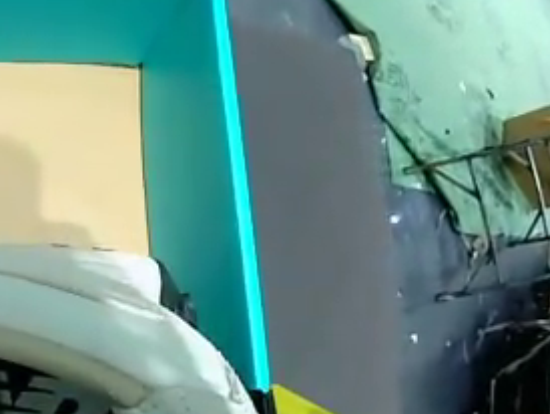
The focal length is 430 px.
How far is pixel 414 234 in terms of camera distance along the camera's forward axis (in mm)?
1726

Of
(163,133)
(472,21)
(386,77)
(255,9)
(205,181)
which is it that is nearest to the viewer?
(205,181)

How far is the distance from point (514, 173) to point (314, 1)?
5.383 feet

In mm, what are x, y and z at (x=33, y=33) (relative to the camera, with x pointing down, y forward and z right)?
(-125, 245, -165)

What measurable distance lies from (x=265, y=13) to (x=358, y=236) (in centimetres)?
131.8

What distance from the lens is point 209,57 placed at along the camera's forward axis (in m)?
0.223

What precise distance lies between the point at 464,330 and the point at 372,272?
5.538ft

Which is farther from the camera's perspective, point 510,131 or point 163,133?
point 510,131

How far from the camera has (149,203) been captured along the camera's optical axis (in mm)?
306

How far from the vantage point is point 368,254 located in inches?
17.64

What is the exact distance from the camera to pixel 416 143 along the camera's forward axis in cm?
183.5

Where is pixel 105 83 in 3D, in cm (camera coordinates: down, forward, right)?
(-10.0, 31.0, -13.3)

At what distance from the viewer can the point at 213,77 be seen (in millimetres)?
218

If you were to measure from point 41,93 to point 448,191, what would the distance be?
1.890 m

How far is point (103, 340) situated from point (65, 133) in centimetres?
26.8

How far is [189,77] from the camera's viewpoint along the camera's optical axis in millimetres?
246

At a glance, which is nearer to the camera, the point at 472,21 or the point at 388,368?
the point at 388,368

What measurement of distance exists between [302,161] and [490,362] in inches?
81.69

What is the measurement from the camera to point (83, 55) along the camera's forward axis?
0.950ft

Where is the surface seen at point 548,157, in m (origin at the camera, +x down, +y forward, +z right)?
(-0.314, 2.126, 1.617)

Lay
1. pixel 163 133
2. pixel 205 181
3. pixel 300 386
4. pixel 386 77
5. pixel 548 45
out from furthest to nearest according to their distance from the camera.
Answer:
pixel 548 45 → pixel 386 77 → pixel 300 386 → pixel 163 133 → pixel 205 181

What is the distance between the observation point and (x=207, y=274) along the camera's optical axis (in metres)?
0.228
